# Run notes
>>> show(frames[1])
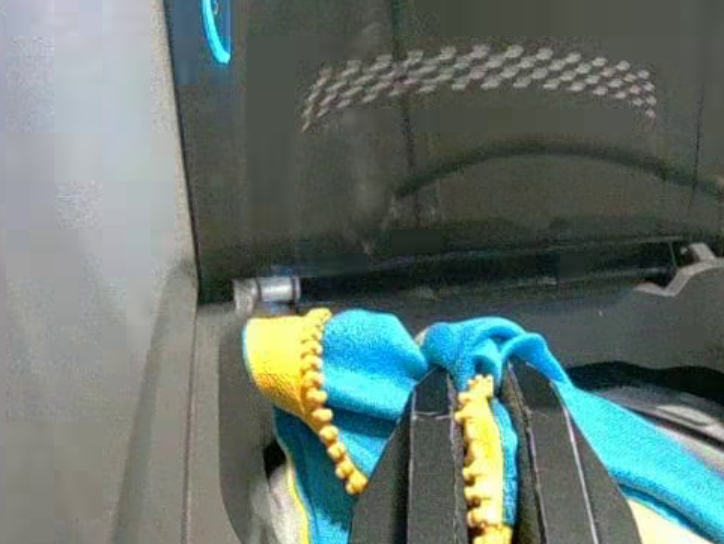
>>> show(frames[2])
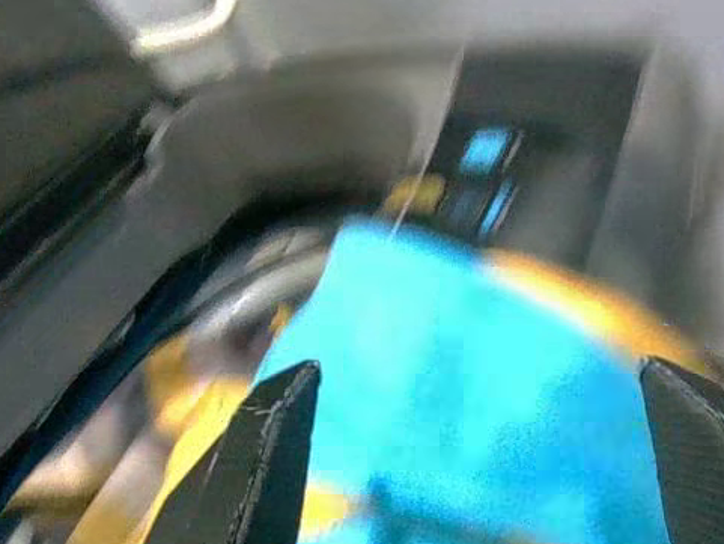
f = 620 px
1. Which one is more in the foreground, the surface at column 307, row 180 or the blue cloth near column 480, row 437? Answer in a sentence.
Between the surface at column 307, row 180 and the blue cloth near column 480, row 437, the one more in the foreground is the blue cloth near column 480, row 437.
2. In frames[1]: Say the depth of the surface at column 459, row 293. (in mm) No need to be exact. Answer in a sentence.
The photo places the surface at column 459, row 293 at a depth of 457 millimeters.
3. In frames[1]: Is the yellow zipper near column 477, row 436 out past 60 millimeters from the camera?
yes
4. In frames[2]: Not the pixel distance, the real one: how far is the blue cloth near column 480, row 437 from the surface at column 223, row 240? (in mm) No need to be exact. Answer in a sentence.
A straight line from the blue cloth near column 480, row 437 to the surface at column 223, row 240 would be 406 millimeters long.
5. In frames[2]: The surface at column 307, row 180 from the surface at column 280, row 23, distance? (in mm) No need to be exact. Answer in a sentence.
Taking depth into account, the surface at column 307, row 180 and the surface at column 280, row 23 are 456 millimeters apart.
